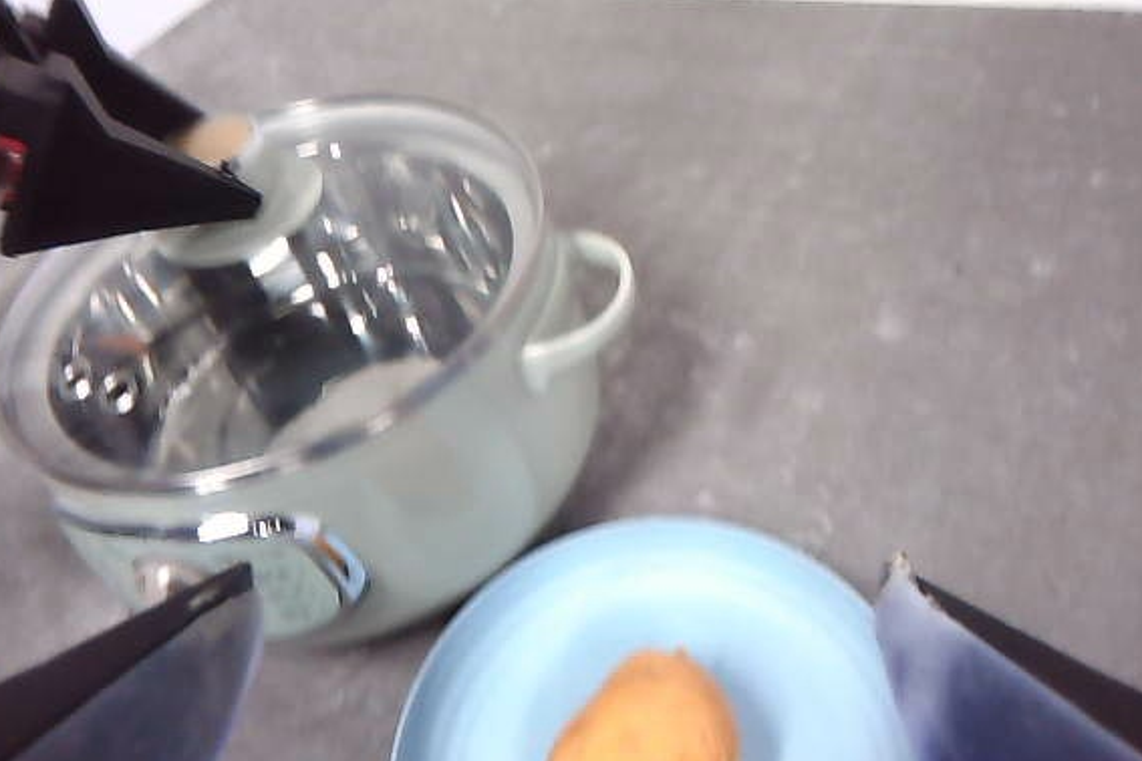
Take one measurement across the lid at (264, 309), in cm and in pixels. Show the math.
True size: about 22.8 cm
Endpoints: (32, 458), (517, 147)
Size in pixels = sqrt((517 - 32)^2 + (458 - 147)^2) = 576 px
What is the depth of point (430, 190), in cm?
43.8
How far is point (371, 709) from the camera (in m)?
0.387
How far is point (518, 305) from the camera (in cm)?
34.5
